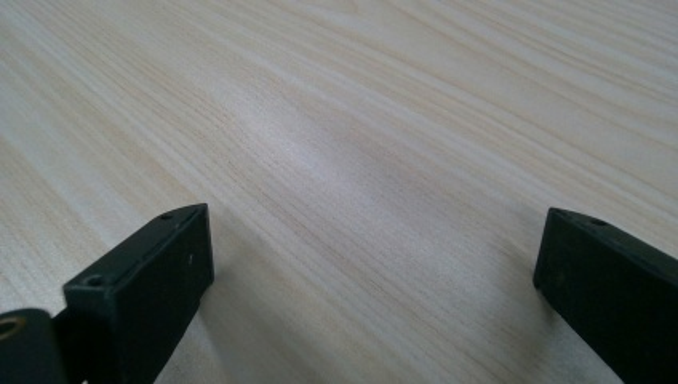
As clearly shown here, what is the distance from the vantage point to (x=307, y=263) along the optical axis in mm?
101

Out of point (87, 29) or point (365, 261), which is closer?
point (365, 261)

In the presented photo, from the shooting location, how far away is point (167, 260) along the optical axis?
0.209 feet

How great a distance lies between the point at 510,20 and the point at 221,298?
0.158 metres

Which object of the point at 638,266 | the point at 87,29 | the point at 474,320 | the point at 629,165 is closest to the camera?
the point at 638,266

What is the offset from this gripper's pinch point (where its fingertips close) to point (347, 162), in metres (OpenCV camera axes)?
(-0.006, -0.019, 0.004)

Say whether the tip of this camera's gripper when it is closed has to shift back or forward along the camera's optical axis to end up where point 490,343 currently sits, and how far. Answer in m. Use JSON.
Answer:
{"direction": "back", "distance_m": 0.021}

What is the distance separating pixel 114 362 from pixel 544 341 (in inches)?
3.84

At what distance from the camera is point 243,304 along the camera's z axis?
0.096 m

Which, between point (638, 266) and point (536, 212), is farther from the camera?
point (536, 212)

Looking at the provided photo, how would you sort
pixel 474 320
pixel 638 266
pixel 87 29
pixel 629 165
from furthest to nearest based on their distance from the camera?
pixel 87 29, pixel 629 165, pixel 474 320, pixel 638 266

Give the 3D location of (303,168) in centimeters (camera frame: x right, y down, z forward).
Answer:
(-1.1, -0.8, 11.5)

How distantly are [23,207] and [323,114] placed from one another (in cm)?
10.2

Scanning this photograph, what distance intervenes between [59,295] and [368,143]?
102 millimetres

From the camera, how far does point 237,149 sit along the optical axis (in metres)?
0.119

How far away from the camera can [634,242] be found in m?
0.068

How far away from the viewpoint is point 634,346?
0.064m

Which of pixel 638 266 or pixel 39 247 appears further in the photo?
pixel 39 247

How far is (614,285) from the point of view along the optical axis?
0.218 ft

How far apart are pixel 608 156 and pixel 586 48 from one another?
53 mm

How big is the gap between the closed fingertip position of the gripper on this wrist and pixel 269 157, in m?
0.038

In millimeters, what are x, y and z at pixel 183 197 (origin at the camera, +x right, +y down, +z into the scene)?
(-50, 1, 111)

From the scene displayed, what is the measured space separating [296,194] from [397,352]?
0.054 m

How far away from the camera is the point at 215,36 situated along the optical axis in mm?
145

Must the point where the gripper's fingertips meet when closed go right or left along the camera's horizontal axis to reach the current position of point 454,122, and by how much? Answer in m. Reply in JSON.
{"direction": "right", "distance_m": 0.033}

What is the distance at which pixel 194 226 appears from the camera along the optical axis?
0.242ft

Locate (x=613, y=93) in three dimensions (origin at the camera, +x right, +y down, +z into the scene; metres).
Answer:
(0.104, -0.037, 0.129)
